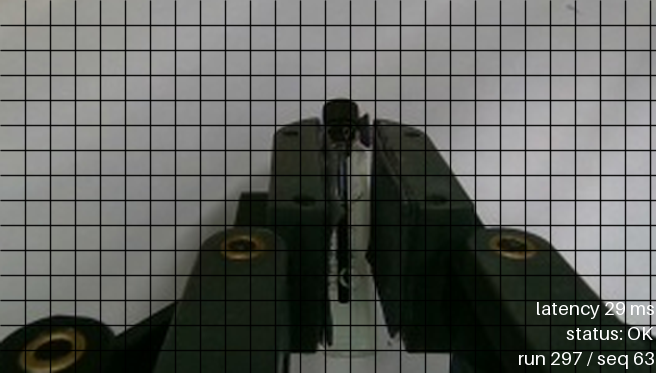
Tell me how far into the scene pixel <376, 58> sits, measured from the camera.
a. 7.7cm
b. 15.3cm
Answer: b
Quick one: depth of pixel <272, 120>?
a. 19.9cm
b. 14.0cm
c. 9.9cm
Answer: b
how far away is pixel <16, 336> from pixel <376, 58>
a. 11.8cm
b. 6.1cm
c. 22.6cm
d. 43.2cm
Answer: a
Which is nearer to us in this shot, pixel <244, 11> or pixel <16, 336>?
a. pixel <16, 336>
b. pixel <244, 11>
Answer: a
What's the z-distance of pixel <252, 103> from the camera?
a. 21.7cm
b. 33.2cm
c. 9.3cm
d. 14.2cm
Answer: d
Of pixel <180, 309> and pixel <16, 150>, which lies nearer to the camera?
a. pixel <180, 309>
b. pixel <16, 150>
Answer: a
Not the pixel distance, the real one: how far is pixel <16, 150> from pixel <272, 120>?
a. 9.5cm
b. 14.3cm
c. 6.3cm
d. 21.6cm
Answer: c
